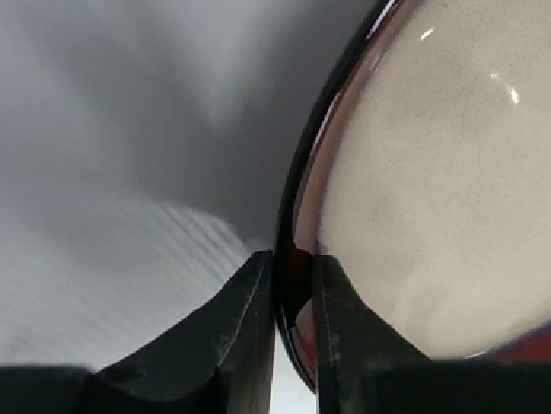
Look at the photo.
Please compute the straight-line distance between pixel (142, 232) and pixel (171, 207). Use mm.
10 millimetres.
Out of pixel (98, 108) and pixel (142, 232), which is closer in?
Pixel (98, 108).
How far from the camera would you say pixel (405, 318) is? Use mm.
181 millimetres.
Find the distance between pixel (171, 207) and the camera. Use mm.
144 millimetres.
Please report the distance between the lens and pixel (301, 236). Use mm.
132 millimetres.
